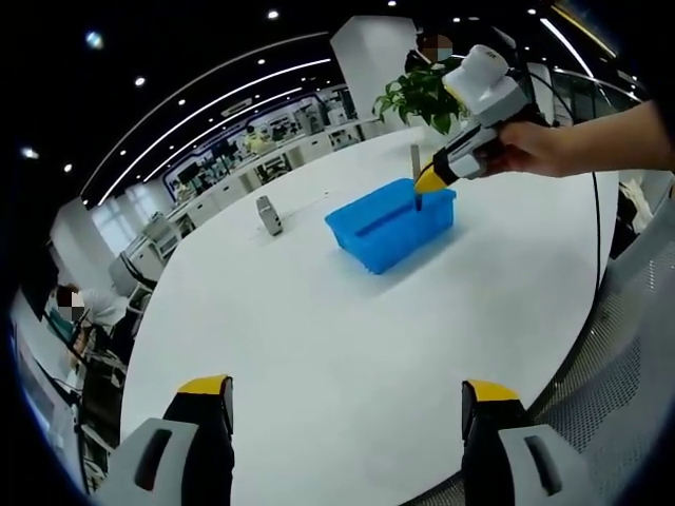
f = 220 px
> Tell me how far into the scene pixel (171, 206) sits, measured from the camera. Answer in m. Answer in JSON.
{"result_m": 4.056}
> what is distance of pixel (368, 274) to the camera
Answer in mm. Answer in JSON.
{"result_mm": 290}
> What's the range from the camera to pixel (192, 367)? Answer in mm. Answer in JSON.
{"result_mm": 256}
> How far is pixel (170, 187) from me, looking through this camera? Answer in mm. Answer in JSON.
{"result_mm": 3912}
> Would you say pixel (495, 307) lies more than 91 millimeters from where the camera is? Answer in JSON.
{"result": true}
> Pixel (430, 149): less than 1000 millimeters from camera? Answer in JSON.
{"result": true}
